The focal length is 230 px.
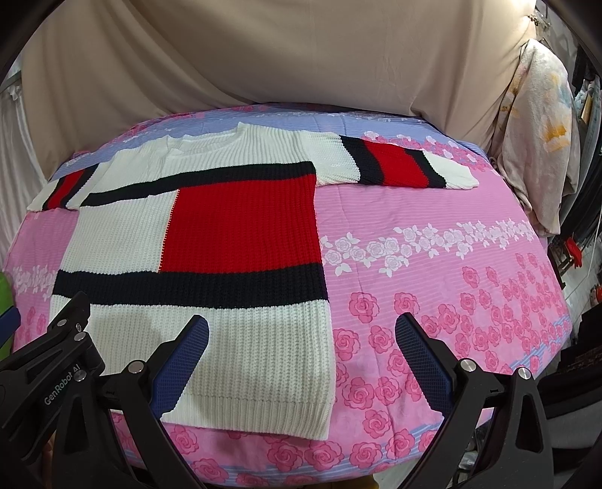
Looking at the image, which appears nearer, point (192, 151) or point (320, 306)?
point (320, 306)

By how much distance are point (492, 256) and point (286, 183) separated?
394mm

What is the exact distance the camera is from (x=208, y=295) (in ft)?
0.816

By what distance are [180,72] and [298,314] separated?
2.216 ft

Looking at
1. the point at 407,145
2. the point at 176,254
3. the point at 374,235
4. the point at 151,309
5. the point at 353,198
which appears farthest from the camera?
the point at 407,145

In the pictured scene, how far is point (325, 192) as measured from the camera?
0.372 metres

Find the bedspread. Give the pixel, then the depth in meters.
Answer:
(433, 263), 0.307 meters

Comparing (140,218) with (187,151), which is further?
(187,151)

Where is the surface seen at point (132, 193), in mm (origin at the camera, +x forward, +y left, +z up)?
(333, 308, 110)

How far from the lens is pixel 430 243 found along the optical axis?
1.074ft

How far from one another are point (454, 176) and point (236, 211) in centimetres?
47.7

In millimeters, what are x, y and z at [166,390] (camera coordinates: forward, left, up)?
(65, 50, -51)

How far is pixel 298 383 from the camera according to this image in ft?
0.664

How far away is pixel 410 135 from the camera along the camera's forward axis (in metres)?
0.531

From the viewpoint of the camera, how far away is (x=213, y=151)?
411 mm

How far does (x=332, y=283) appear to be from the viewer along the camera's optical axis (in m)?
0.282

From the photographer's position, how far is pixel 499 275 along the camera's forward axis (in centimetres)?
30.3

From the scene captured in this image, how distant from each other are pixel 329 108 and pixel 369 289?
568 mm
